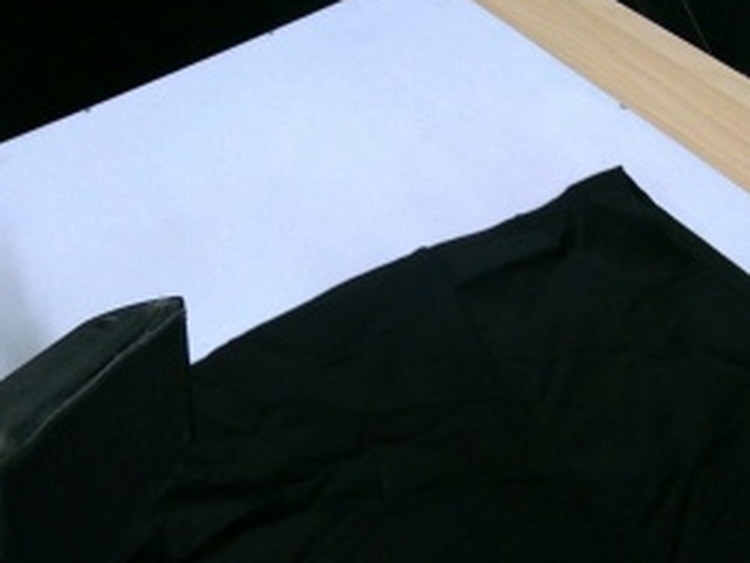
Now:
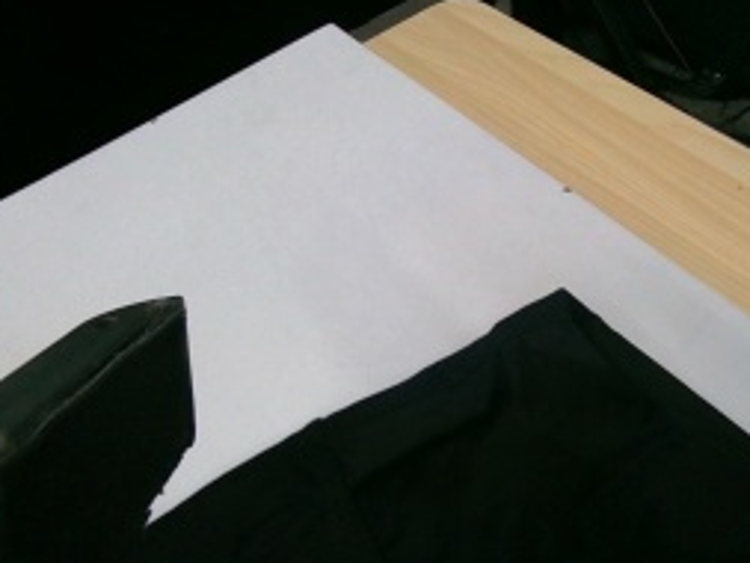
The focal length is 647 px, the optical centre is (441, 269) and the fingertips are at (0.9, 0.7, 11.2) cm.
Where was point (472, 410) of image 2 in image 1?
[548, 245]
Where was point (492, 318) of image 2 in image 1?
[560, 191]
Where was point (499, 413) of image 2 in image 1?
[566, 252]
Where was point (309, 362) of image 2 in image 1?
[409, 214]
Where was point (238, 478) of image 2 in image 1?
[363, 281]
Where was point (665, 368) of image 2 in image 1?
[695, 233]
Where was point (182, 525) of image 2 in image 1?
[319, 308]
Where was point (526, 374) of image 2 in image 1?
[588, 225]
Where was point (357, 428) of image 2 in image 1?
[456, 252]
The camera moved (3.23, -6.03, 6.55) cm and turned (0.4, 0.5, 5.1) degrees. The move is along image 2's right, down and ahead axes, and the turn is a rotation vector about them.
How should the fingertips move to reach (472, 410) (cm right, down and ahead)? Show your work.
Same point in image 1: (548, 245)
Lens distortion: small
With the camera's turn undone = (548, 245) rotated by (-0.4, -0.5, -5.1) degrees = (540, 240)
Disparity in y = 240 - 410 = -170 px
Pixels from centre = 240 - 269 = -29 px
Depth = (focal length * move down - pixels from centre * move ahead) / disparity = (647 * (-6.03) - (-29) * 6.55) / (-170) = (-3901.41 - (-189.95)) / (-170) = -3711.46 / (-170) = 21.8 cm
Right of the camera = (x - centre x) * depth / focal length = (472 - 441) * 21.8 / 647 = 1.0 cm
Down from the camera = (y - centre y) * depth / focal length = (410 - 269) * 21.8 / 647 = 4.8 cm
Offset = (right, down, depth) - fingertips = (1.0, 4.8, 21.8) - (0.9, 0.7, 11.2) = (0.1, 4.1, 10.6) cm
Would closing now pinch that exact spot? no
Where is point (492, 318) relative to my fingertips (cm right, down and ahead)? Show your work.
Same point in image 1: (560, 191)
Lens distortion: small
With the camera's turn undone = (560, 191) rotated by (-0.4, -0.5, -5.1) degrees = (547, 186)
Disparity in y = 186 - 318 = -132 px
Pixels from centre = 186 - 269 = -83 px
Depth = (focal length * move down - pixels from centre * move ahead) / disparity = (647 * (-6.03) - (-83) * 6.55) / (-132) = (-3901.41 - (-543.65)) / (-132) = -3357.76 / (-132) = 25.4 cm
Right of the camera = (x - centre x) * depth / focal length = (492 - 441) * 25.4 / 647 = 2.0 cm
Down from the camera = (y - centre y) * depth / focal length = (318 - 269) * 25.4 / 647 = 1.9 cm
Offset = (right, down, depth) - fingertips = (2.0, 1.9, 25.4) - (0.9, 0.7, 11.2) = (1.1, 1.2, 14.2) cm
Would closing now pinch that exact spot? no
